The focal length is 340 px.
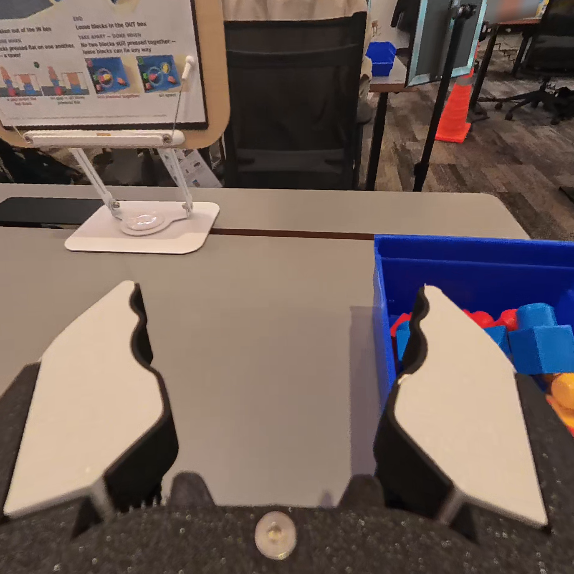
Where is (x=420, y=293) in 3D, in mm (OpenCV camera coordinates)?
(46, 3, 118)

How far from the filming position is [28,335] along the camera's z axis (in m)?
0.385

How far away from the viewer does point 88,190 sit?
698mm

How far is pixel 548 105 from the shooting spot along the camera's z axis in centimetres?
357.9

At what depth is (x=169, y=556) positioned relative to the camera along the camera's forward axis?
4.4 centimetres

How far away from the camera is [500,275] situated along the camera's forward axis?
0.352m

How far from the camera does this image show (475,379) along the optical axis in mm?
82

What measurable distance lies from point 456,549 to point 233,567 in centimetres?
3.2

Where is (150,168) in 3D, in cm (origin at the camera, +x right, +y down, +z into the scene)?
(-111.3, -95.3, 274.8)

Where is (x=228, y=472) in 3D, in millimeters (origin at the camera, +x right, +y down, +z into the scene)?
(-48, 152, 265)

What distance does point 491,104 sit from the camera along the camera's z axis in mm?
3969

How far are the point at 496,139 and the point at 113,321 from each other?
12.471 ft

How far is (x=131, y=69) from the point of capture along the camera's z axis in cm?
41.0

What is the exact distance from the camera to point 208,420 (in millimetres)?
300
